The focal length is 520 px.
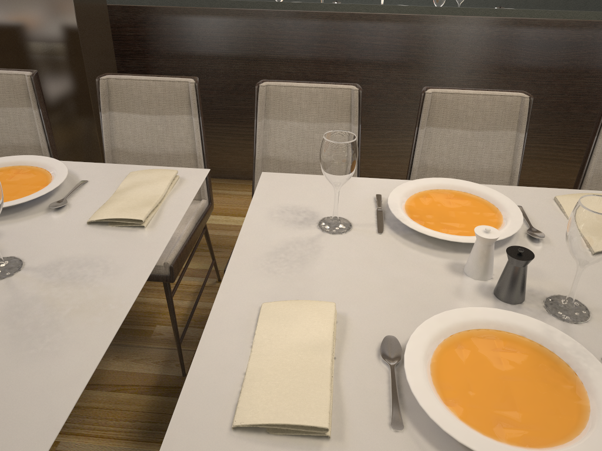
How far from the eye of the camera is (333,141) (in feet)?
3.66

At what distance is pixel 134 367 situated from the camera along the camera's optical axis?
184 cm

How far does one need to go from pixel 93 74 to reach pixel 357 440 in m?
2.13

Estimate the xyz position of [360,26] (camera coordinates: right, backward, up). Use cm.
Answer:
(30, -266, 90)

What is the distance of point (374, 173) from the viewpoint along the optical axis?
3.05 meters

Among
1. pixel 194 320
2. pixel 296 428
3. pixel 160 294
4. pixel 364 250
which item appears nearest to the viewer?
pixel 296 428

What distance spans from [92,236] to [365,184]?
718 mm

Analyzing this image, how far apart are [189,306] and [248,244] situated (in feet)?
3.50

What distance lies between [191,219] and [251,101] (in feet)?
4.15

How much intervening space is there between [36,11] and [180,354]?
5.10 ft

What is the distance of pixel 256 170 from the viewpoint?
1893 millimetres

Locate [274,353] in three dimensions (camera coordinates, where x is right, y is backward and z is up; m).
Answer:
(-0.04, -0.87, -0.25)

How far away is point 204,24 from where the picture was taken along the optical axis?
273 centimetres

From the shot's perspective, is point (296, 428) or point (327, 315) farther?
point (327, 315)

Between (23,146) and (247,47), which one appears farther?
(247,47)

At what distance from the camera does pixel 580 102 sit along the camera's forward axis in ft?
9.00

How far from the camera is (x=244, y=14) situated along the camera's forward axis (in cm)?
268

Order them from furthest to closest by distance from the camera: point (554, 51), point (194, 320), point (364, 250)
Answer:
point (554, 51)
point (194, 320)
point (364, 250)

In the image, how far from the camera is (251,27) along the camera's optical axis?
2.71 meters

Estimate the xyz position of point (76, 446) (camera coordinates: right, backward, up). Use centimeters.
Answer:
(-68, -157, -73)

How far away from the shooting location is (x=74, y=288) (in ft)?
3.37

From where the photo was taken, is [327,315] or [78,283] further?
[78,283]

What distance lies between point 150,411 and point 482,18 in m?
2.30
